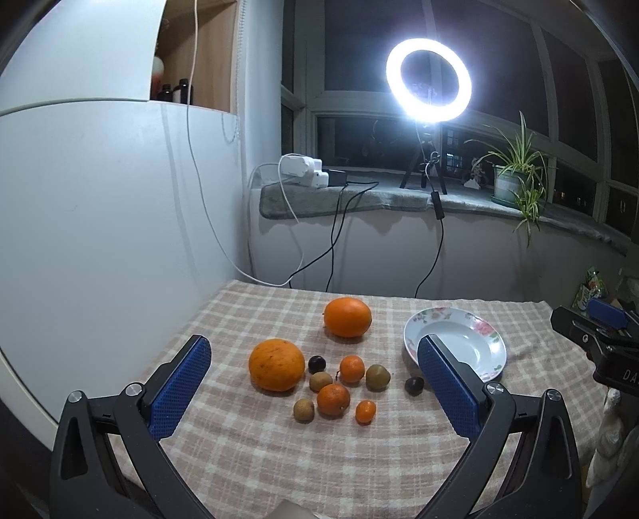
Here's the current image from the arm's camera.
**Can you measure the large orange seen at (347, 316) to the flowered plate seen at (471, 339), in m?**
0.223 metres.

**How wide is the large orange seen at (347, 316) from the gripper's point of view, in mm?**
74 millimetres.

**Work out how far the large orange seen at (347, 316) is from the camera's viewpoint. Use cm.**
36.1 centimetres.

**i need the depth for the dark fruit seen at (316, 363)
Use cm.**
31.7 centimetres.

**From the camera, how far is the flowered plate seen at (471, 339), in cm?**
34.1 centimetres.

